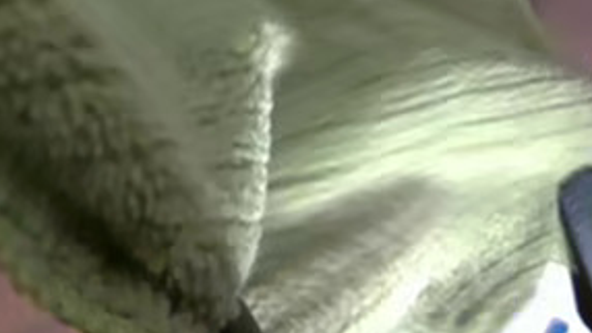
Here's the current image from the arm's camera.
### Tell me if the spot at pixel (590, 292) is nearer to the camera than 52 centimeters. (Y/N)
Y

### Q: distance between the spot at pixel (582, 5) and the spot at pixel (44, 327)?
The distance separating the spot at pixel (582, 5) and the spot at pixel (44, 327) is roughly 61.0 centimeters.

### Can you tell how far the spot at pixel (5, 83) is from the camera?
The spot at pixel (5, 83) appears at a camera distance of 9.4 centimeters.

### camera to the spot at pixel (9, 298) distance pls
From the viewpoint of this photo, the spot at pixel (9, 298) is 17.7 centimeters away.

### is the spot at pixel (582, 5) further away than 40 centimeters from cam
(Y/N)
Y

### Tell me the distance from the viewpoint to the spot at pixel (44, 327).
The scene depth at the spot at pixel (44, 327) is 19.6 centimeters.

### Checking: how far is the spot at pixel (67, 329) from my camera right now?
The range from the camera to the spot at pixel (67, 329) is 20.6 centimeters.

